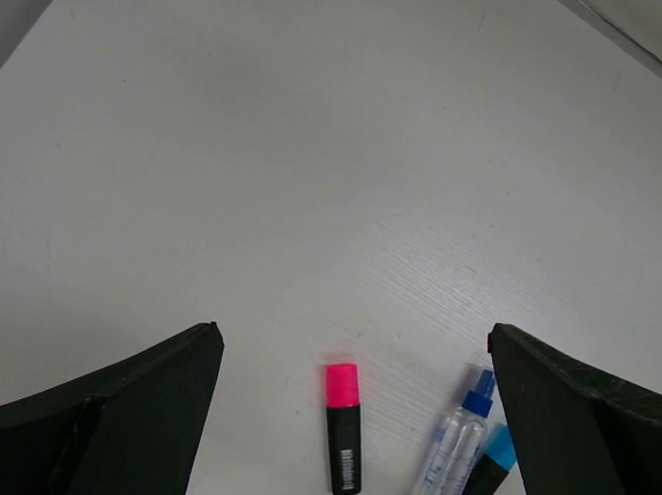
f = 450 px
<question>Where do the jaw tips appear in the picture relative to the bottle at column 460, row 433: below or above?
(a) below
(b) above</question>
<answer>b</answer>
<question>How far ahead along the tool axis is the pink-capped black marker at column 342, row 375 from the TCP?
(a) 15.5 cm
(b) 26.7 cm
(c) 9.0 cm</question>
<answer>c</answer>
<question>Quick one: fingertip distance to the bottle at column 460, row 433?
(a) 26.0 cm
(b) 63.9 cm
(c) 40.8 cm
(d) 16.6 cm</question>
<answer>a</answer>
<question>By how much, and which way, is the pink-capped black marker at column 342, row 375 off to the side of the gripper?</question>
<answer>left: 1.8 cm</answer>
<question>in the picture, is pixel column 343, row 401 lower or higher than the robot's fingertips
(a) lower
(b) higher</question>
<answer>a</answer>
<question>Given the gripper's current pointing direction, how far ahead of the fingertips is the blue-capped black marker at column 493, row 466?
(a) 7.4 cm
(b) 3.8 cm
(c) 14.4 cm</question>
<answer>b</answer>
